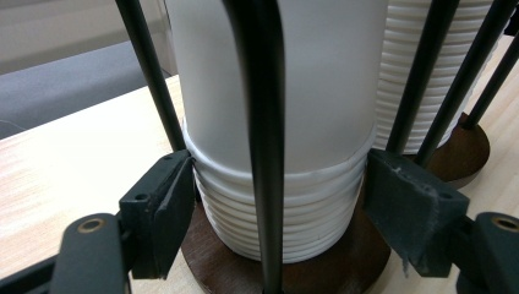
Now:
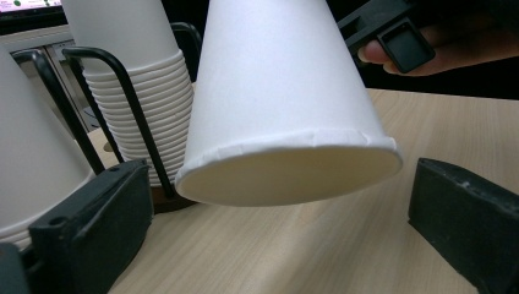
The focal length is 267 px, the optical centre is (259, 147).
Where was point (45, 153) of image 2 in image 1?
[374, 84]
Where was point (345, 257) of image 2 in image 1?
out of view
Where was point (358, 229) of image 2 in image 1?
out of view
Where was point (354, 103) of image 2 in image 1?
moved
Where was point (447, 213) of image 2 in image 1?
on the gripper
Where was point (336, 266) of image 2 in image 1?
out of view
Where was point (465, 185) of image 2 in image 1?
on the gripper
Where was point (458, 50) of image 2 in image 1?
out of view
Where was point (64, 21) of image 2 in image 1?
out of view
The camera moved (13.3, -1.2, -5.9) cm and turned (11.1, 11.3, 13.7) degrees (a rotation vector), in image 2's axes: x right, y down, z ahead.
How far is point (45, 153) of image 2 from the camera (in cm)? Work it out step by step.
Same point in image 1: (374, 84)
Lens distortion: small
Without the rotation = (374, 84) rotated by (-11.1, -11.3, -13.7) degrees = (303, 121)
Parallax in x = 303 - 45 = 258 px
Pixels from centre = 303 - 259 = 44 px
Depth = (focal length × move right - pixels from centre × move ahead) / parallax = (267 × 13.3 - 44 × (-5.9)) / 258 = (3551.1 - (-259.6)) / 258 = 3810.7 / 258 = 14.8 cm
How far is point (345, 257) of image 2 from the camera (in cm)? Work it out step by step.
Same point in image 1: out of view, so can't triangulate
Estimated depth ≈ 16.3 cm
